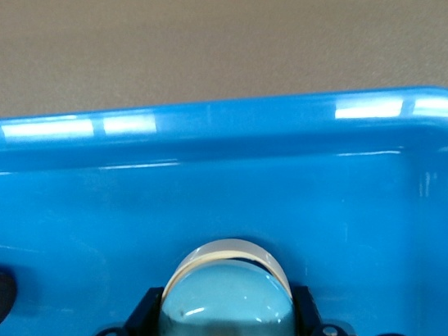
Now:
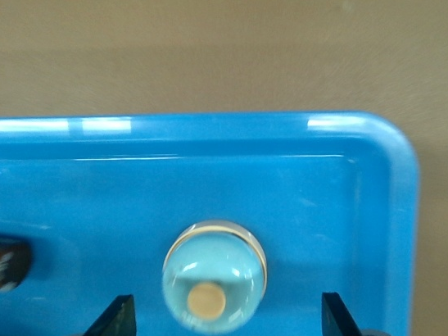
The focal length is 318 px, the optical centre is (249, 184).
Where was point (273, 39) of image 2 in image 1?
[300, 1]
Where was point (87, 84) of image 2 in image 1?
[68, 76]
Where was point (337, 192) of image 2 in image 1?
[394, 202]
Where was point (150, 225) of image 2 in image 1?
[151, 249]
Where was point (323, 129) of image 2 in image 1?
[377, 116]
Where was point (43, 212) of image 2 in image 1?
[26, 236]
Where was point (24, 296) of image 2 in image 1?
[10, 335]
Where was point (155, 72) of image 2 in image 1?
[149, 56]
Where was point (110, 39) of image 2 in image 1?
[93, 18]
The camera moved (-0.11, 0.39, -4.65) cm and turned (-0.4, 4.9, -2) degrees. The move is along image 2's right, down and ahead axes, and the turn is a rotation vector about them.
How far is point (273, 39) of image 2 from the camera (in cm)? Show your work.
In image 1: (300, 1)
Lens distortion: small
Corrected for the turn = (300, 1) rotated by (0.4, -4.9, 2) degrees = (279, 1)
Parallax in y = 1 − 39 = -38 px
Pixels from centre = 1 − 184 = -183 px
Depth = (focal length × move down − pixels from centre × move ahead) ÷ parallax = (318 × 0.39 − (-183) × (-4.65)) ÷ (-38) = (124.02 − 850.95) ÷ (-38) = -726.93 ÷ (-38) = 19.1 cm
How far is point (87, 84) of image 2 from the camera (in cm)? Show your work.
In image 1: (68, 76)
Lens distortion: small
Corrected for the turn = (68, 76) rotated by (0.4, -4.9, 2) degrees = (34, 60)
Parallax in x = 34 − 87 = -53 px
Pixels from centre = 34 − 249 = -215 px
Depth = (focal length × move right − pixels from centre × move ahead) ÷ parallax = (318 × (-0.11) − (-215) × (-4.65)) ÷ (-53) = (-34.98 − 999.75) ÷ (-53) = -1034.73 ÷ (-53) = 19.5 cm
